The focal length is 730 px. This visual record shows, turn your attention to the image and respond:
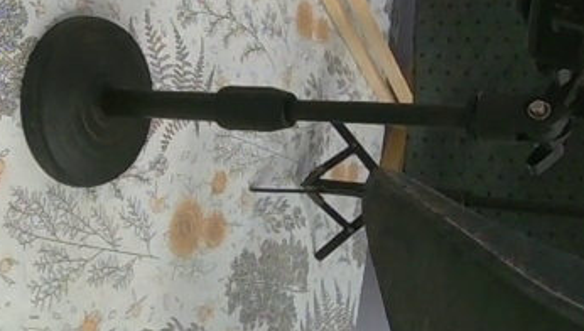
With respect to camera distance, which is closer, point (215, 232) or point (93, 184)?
point (93, 184)

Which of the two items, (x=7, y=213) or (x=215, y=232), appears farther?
(x=215, y=232)

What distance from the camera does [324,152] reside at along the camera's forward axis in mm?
779

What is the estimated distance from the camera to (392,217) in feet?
0.459

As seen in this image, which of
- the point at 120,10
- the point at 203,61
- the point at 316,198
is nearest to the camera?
the point at 120,10

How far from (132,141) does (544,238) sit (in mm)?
522

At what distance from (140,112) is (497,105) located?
20.5 cm

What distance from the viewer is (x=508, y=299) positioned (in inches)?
3.83

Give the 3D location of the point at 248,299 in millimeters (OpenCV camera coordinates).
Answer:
(-41, 118, 662)

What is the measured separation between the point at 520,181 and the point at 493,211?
0.146ft

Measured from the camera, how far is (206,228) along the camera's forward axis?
0.595 m

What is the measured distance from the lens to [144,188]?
1.704ft

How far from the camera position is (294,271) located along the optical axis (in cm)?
73.9

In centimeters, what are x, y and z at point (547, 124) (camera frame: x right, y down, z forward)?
(10.5, -1.9, 32.6)

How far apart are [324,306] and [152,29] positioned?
40.1 cm

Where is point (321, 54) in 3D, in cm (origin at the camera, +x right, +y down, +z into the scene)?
(2.8, -11.5, 76.2)

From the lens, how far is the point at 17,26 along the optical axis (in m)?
0.401

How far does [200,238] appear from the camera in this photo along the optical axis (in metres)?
0.586

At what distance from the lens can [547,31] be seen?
319 millimetres

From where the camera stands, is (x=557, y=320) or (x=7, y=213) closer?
(x=557, y=320)

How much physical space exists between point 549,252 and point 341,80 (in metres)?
0.711

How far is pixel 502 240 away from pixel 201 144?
483mm

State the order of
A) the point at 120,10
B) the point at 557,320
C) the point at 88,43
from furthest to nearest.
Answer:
the point at 120,10
the point at 88,43
the point at 557,320
